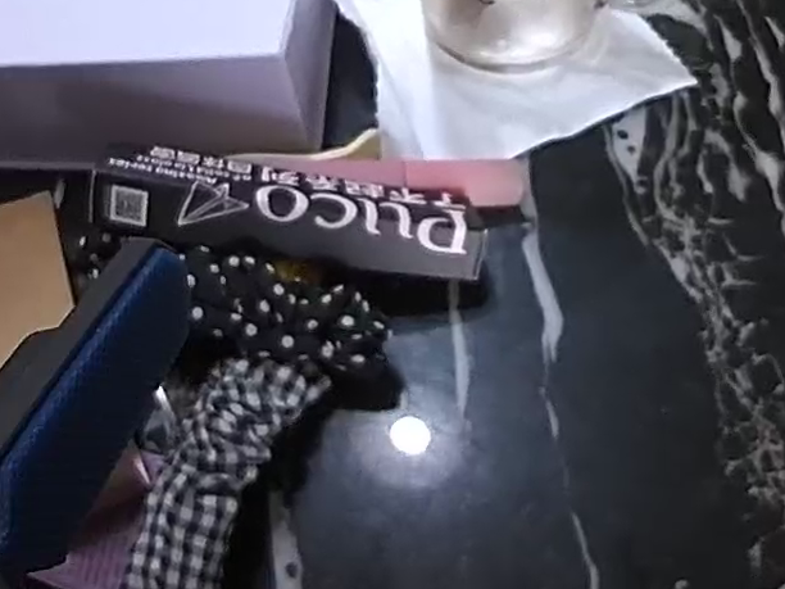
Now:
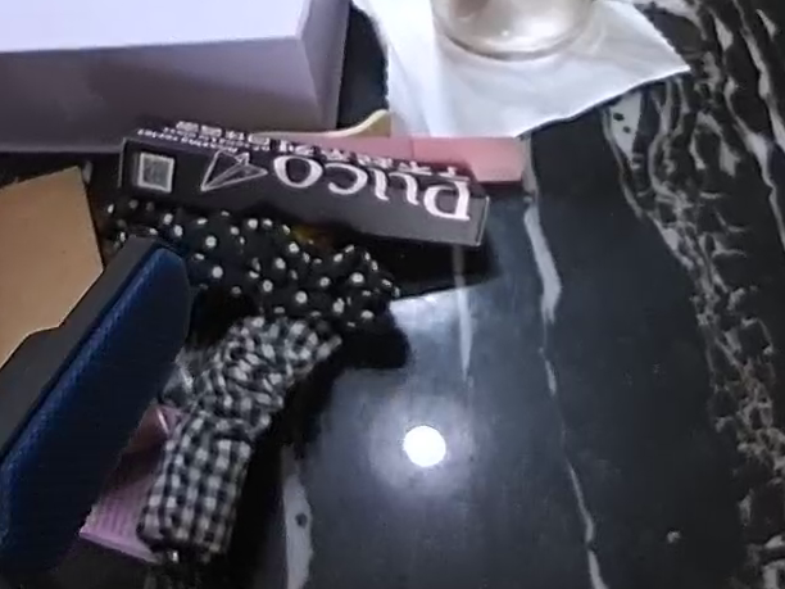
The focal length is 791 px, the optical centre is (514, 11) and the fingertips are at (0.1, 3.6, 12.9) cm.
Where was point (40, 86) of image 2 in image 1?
[9, 102]
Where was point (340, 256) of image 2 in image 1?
[329, 296]
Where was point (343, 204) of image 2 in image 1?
[330, 239]
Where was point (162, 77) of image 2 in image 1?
[136, 94]
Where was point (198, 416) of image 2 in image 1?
[181, 471]
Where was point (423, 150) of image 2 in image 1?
[416, 175]
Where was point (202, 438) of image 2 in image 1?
[185, 494]
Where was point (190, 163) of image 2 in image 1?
[165, 196]
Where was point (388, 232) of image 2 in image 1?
[379, 267]
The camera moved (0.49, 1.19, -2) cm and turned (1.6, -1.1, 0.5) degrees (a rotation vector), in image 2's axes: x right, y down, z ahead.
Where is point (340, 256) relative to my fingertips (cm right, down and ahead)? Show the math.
Match in image 1: (329, 296)
Lens distortion: too large to triangulate
Depth: about 22.2 cm
Right of the camera: about -5.1 cm
Down from the camera: about 7.2 cm
From the fingertips = (right, down, depth) - fingertips = (-5.1, 7.2, 22.2) - (0.1, 3.6, 12.9) = (-5.2, 3.6, 9.3) cm
Is that point where the fingertips would close? no
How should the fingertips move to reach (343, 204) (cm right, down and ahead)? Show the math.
Match in image 1: (330, 239)
Lens distortion: small
Corrected for the turn = (330, 239) rotated by (-1.6, 1.1, -0.5) degrees = (347, 264)
Parallax in y = 264 - 204 = 60 px
Pixels from centre = 264 - 11 = 253 px
Depth = (focal length * move down - pixels from centre * move ahead) / parallax = (791 * 1.19 - 253 * (-2)) / 60 = (941.29 - (-506)) / 60 = 1447.29 / 60 = 24.1 cm
Right of the camera: about -5.4 cm
Down from the camera: about 6.1 cm
From the fingertips = (right, down, depth) - fingertips = (-5.4, 6.1, 24.1) - (0.1, 3.6, 12.9) = (-5.5, 2.5, 11.2) cm
Is that point where the fingertips would close? no
